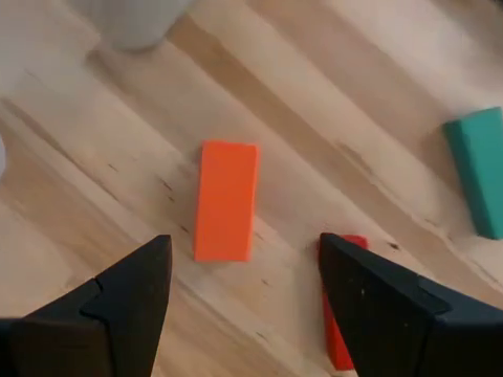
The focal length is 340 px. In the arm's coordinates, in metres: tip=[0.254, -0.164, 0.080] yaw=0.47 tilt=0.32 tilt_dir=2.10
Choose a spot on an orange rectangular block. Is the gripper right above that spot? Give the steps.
Orange rectangular block: at (226, 199)
Where the gripper would land: (240, 219)
Offset right in the image ≈ -0.007 m
Offset up in the image ≈ 0.011 m
Image right, in the arm's axes = (cos(yaw), sin(yaw)) = (cos(0.47), sin(0.47)) = (0.892, 0.453)
Image up, in the arm's axes = (-sin(yaw), cos(yaw)) = (-0.453, 0.892)
Move = offset right * image right + offset up * image up = -0.007 * (0.892, 0.453) + 0.011 * (-0.453, 0.892) = (-0.011, 0.007) m
New position = tip + move = (0.254, -0.164) + (-0.011, 0.007) = (0.243, -0.157) m
Distance to move = sqrt((-0.011)^2 + 0.007^2) = 0.013 m
Lined up (within 0.02 m)? 0.013 < 0.02, so yes
